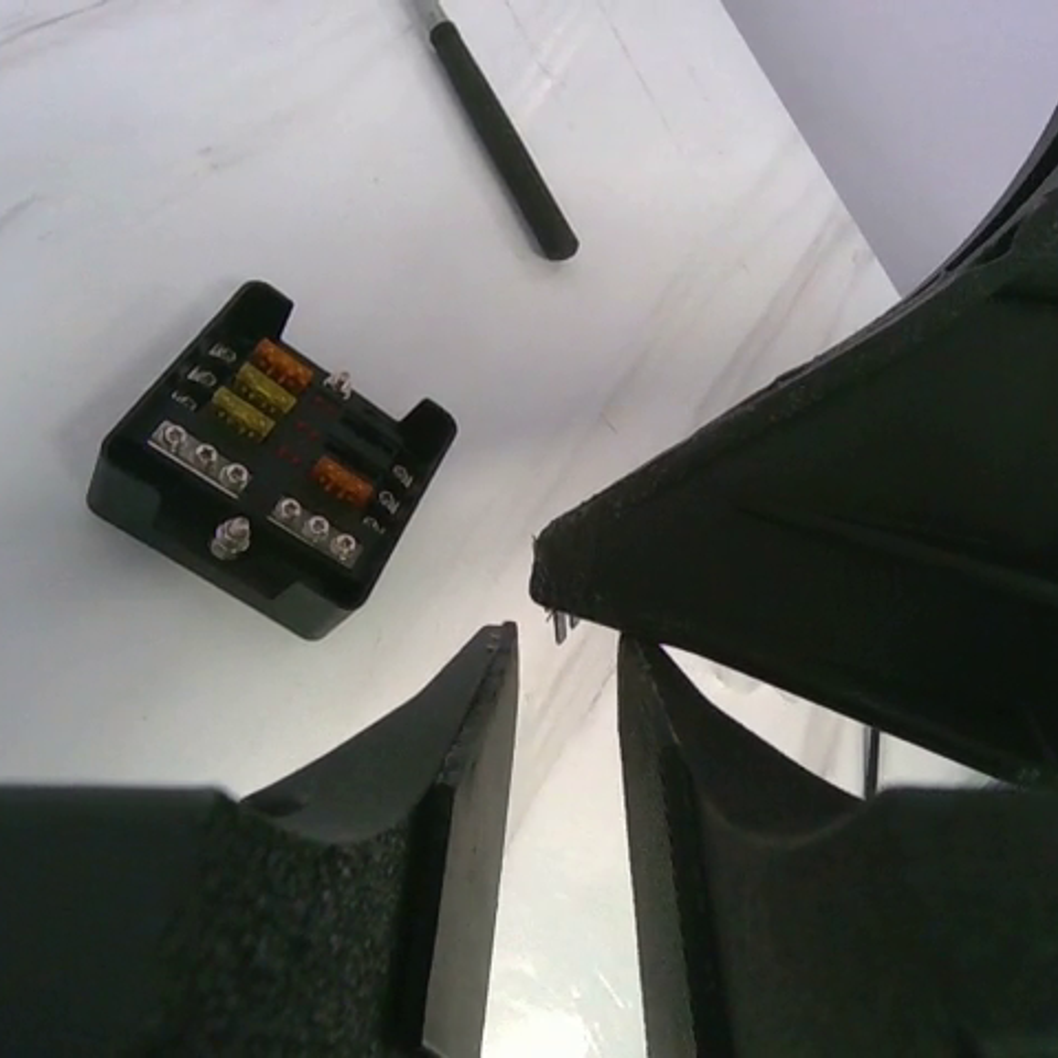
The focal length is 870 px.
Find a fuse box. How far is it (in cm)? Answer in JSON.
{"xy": [274, 457], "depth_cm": 26.9}
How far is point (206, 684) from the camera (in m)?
0.256
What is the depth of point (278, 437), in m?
0.273
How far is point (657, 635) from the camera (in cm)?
13.4
